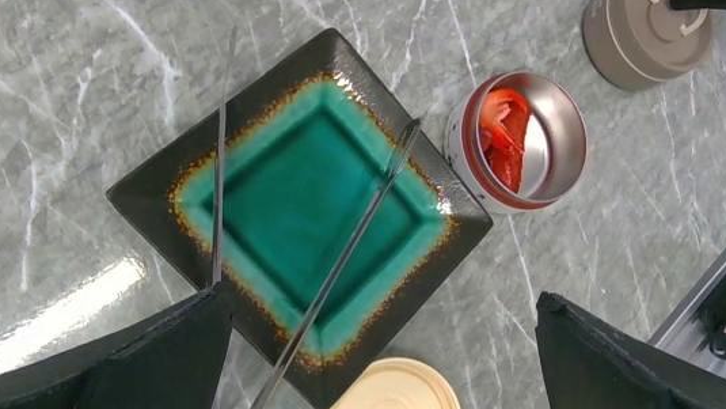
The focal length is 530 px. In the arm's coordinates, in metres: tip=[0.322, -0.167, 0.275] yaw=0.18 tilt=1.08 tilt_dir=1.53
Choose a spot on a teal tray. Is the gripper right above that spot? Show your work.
Teal tray: pixel (143, 193)
Where the gripper would land: (265, 312)
Offset right in the image ≈ -0.084 m
Offset up in the image ≈ 0.075 m
Image right, in the arm's axes = (cos(yaw), sin(yaw)) = (cos(0.18), sin(0.18)) = (0.984, 0.179)
Image up, in the arm's axes = (-sin(yaw), cos(yaw)) = (-0.179, 0.984)
Move = offset right * image right + offset up * image up = -0.084 * (0.984, 0.179) + 0.075 * (-0.179, 0.984) = (-0.096, 0.059) m
Target = tip + move = (0.322, -0.167) + (-0.096, 0.059) = (0.226, -0.108) m
Length of the move = sqrt((-0.096)^2 + 0.059^2) = 0.113 m
Lined up (within 0.02 m)? 0.113 >= 0.02, so no
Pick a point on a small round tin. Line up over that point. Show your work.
Small round tin: pixel (558, 139)
Where the gripper would land: (265, 312)
Offset right in the image ≈ 0.246 m
Offset up in the image ≈ 0.158 m
Image right, in the arm's axes = (cos(yaw), sin(yaw)) = (cos(0.18), sin(0.18)) = (0.984, 0.179)
Image up, in the arm's axes = (-sin(yaw), cos(yaw)) = (-0.179, 0.984)
Move = offset right * image right + offset up * image up = 0.246 * (0.984, 0.179) + 0.158 * (-0.179, 0.984) = (0.214, 0.200) m
Target = tip + move = (0.322, -0.167) + (0.214, 0.200) = (0.536, 0.033) m
Length of the move = sqrt(0.214^2 + 0.200^2) = 0.293 m
Lined up before the move (within 0.02 m)? 0.293 >= 0.02, so no
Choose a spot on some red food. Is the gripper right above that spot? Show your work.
Red food: pixel (504, 133)
Where the gripper would land: (265, 312)
Offset right in the image ≈ 0.183 m
Offset up in the image ≈ 0.151 m
Image right, in the arm's axes = (cos(yaw), sin(yaw)) = (cos(0.18), sin(0.18)) = (0.984, 0.179)
Image up, in the arm's axes = (-sin(yaw), cos(yaw)) = (-0.179, 0.984)
Move = offset right * image right + offset up * image up = 0.183 * (0.984, 0.179) + 0.151 * (-0.179, 0.984) = (0.153, 0.181) m
Target = tip + move = (0.322, -0.167) + (0.153, 0.181) = (0.475, 0.014) m
Length of the move = sqrt(0.153^2 + 0.181^2) = 0.237 m
Lined up (within 0.02 m)? 0.237 >= 0.02, so no
